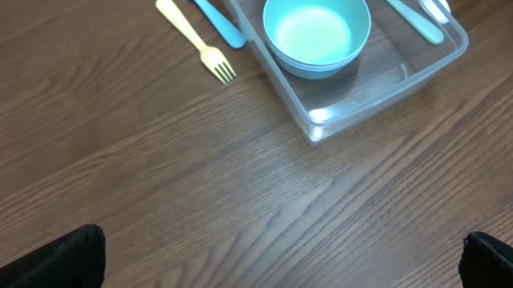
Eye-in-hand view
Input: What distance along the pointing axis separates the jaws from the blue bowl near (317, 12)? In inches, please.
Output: 15.6 in in the pointing direction.
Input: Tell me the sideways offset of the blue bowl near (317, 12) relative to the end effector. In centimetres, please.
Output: From here, 4.1 cm to the right.
